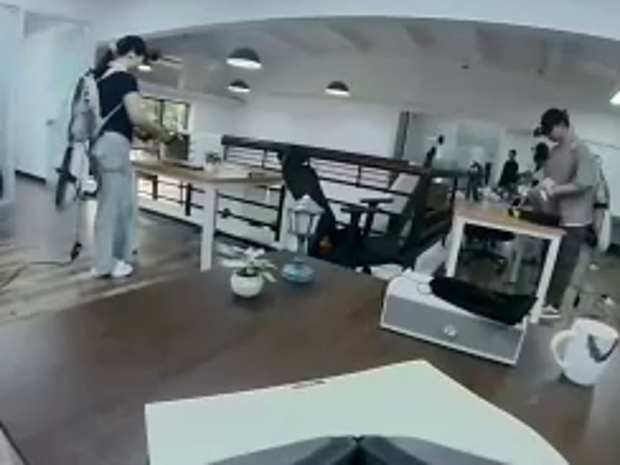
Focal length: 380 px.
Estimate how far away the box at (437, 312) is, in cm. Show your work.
Actual size ≈ 24.5 cm
Edges: (386, 297), (522, 338)
Size in pixels = √((522 - 386)² + (338 - 297)²) = 142 px
Distance from the camera = focal length × actual size / size in pixels = 380 × 24.5 / 142 = 65.6 cm
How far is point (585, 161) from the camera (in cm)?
270.6
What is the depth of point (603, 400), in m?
0.53
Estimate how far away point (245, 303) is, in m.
0.70
